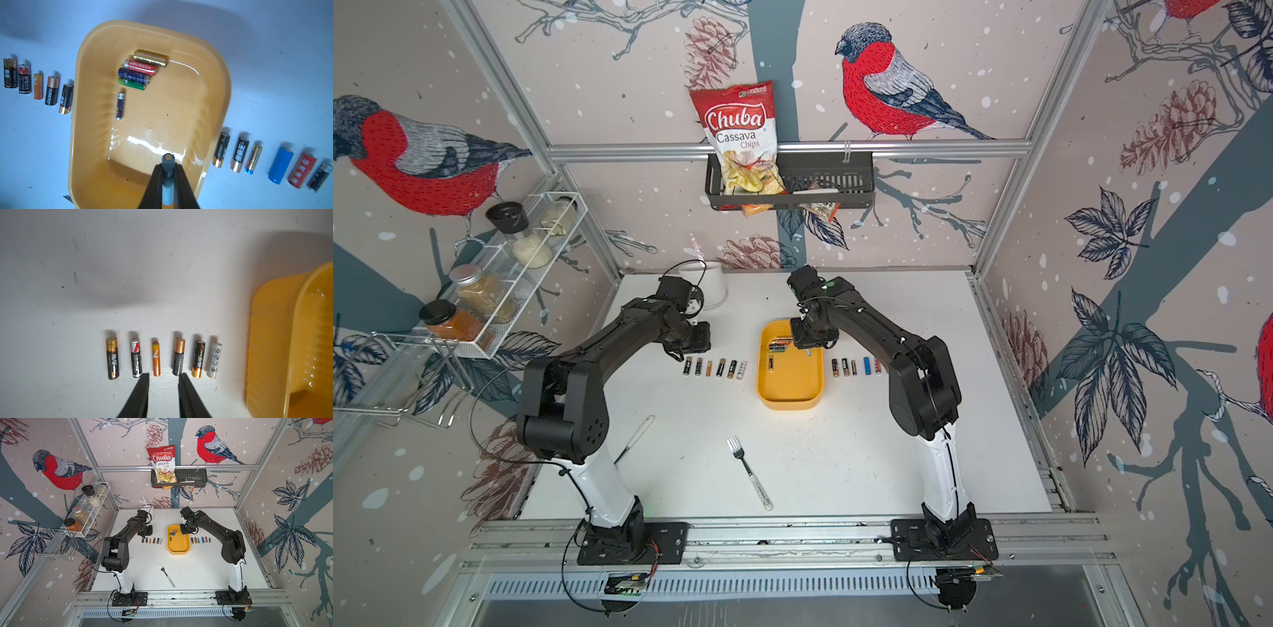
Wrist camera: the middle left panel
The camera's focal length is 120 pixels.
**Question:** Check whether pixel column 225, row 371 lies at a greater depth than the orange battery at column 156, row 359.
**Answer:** Yep.

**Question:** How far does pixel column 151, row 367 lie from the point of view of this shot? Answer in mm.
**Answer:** 169 mm.

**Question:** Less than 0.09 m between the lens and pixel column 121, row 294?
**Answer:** Nope.

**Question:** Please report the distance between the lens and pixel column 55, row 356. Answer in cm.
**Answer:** 14.8 cm.

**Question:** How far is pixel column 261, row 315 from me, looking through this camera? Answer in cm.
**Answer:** 16.0 cm.

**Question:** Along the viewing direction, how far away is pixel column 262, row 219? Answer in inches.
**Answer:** 6.7 in.

